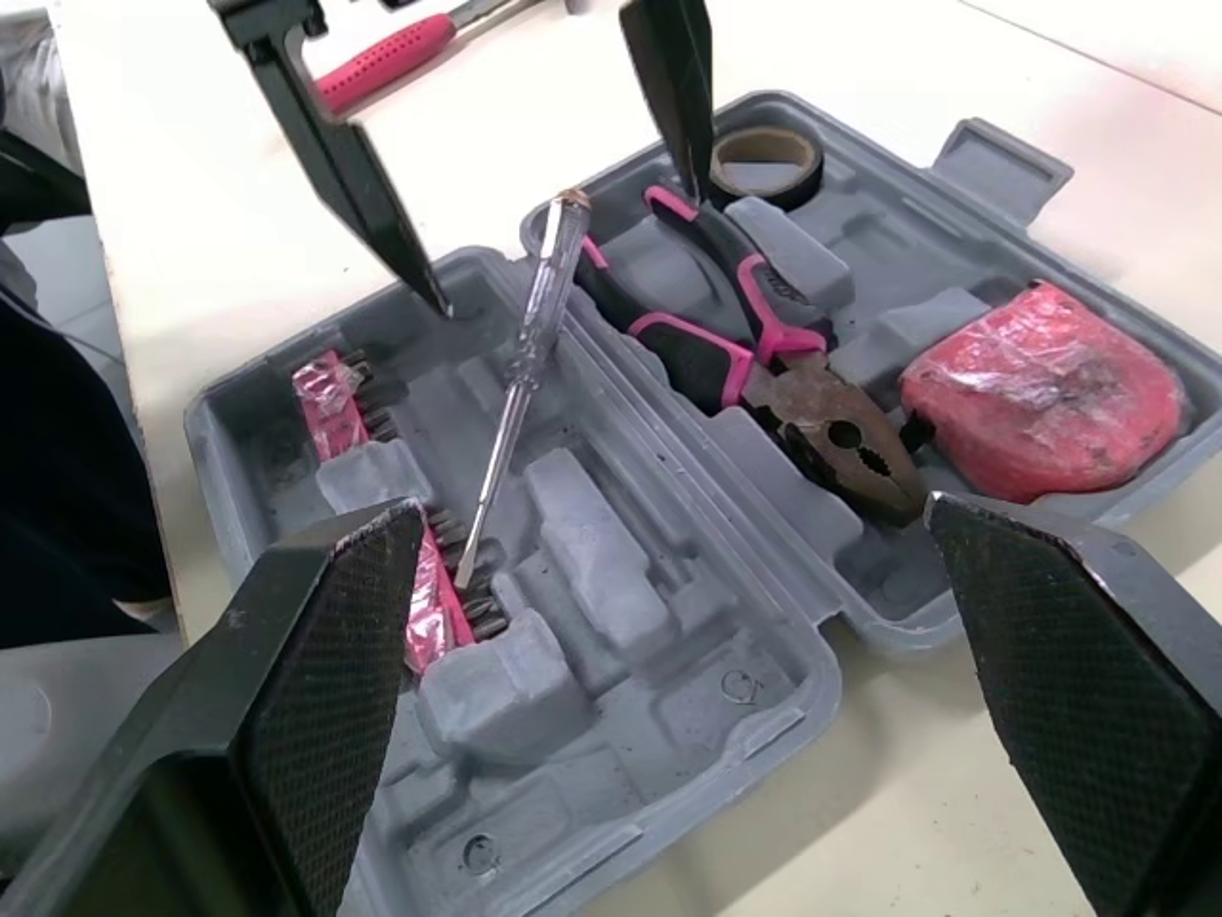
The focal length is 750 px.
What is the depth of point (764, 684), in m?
0.174
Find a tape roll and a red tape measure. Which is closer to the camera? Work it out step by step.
Tape roll: at (770, 165), depth ≈ 27.1 cm
Red tape measure: at (1043, 390), depth ≈ 18.6 cm
Depths: 18.6 < 27.1
Closer: red tape measure
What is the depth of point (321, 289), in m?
0.294
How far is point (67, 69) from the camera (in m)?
0.452
